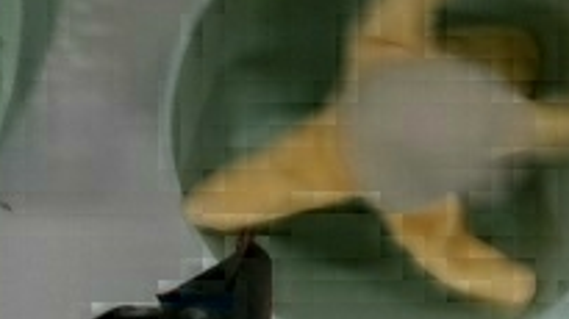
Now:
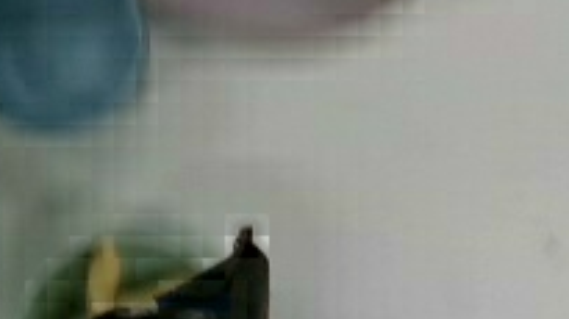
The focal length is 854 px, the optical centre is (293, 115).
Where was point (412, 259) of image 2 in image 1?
out of view
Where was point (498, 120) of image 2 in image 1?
out of view
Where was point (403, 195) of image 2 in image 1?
out of view
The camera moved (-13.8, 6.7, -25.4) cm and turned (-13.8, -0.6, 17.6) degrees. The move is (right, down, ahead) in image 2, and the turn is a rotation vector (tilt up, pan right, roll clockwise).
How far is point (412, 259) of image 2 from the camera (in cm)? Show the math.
Same point in image 1: out of view, so can't triangulate
Depth by eye ≈ 54.3 cm
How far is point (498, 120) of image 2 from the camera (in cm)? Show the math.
Same point in image 1: out of view, so can't triangulate
Depth by eye ≈ 53.3 cm
